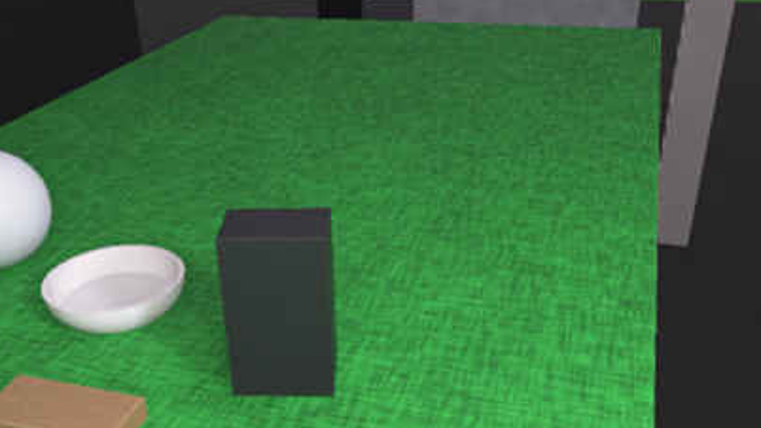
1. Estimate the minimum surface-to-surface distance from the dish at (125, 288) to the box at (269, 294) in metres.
0.05 m
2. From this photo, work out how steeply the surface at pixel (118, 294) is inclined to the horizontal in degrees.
0 degrees
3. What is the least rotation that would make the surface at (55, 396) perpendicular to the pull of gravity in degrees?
0 degrees
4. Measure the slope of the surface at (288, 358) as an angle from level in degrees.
90 degrees
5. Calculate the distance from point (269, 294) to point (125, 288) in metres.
0.14 m
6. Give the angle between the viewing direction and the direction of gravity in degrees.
65 degrees
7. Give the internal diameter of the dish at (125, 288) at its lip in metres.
0.07 m
